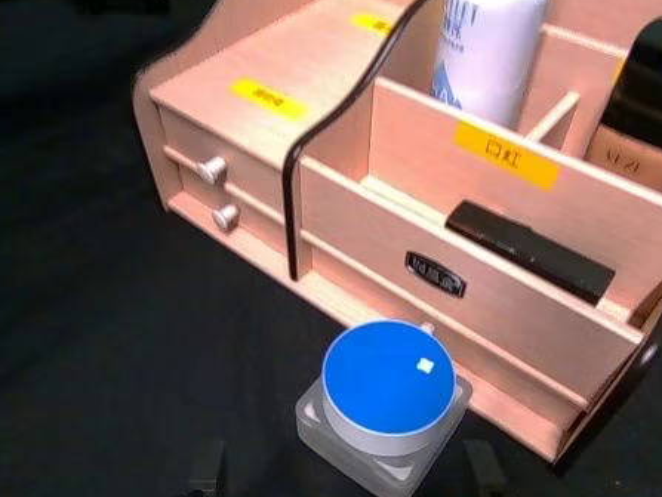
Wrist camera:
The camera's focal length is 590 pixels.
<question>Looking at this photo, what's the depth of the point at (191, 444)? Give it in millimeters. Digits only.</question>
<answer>268</answer>
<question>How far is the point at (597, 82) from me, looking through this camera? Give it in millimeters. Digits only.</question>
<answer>280</answer>
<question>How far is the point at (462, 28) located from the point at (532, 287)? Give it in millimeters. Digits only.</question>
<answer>115</answer>
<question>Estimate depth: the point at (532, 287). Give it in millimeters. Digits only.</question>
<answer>220</answer>
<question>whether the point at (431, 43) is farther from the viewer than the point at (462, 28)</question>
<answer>yes</answer>
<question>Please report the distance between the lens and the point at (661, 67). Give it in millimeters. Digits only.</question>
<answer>231</answer>
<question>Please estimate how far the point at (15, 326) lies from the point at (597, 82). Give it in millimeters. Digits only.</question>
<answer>324</answer>
